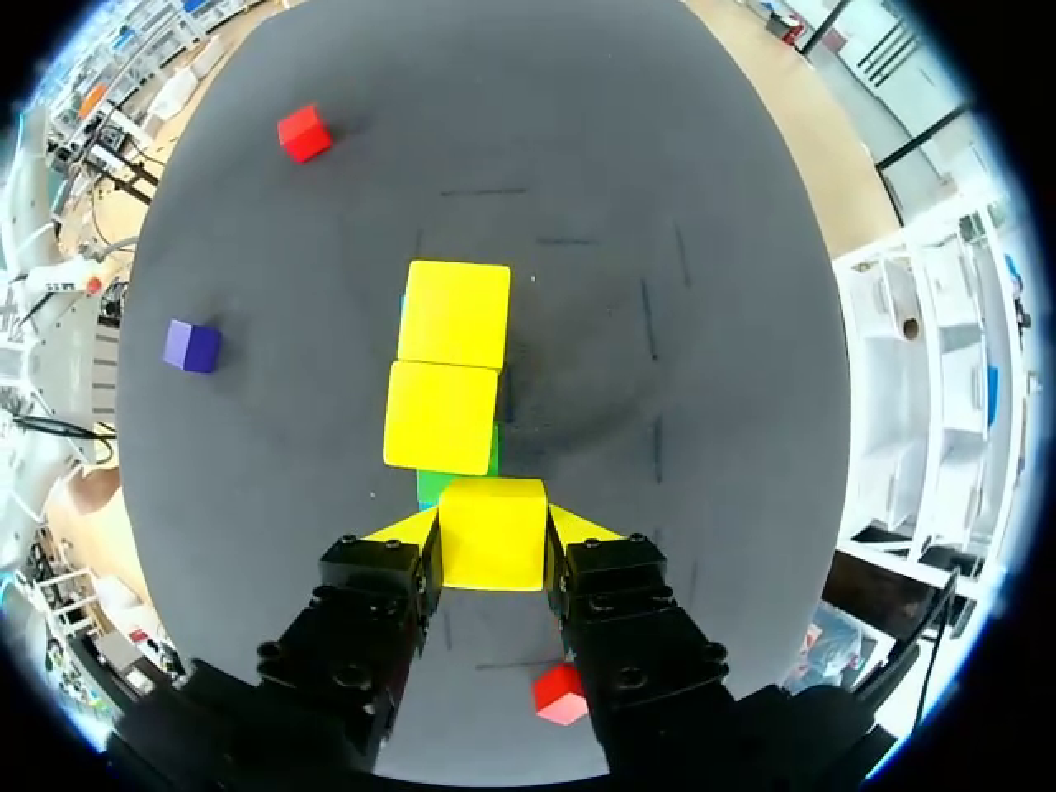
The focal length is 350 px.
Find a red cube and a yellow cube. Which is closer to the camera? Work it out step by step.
Red cube: at (302, 132), depth ~ 16.3 cm
Yellow cube: at (456, 304), depth ~ 9.5 cm
Depths: 9.5 < 16.3
Closer to the camera: yellow cube
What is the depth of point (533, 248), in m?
0.188
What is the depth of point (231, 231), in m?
0.185
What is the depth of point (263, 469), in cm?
17.7
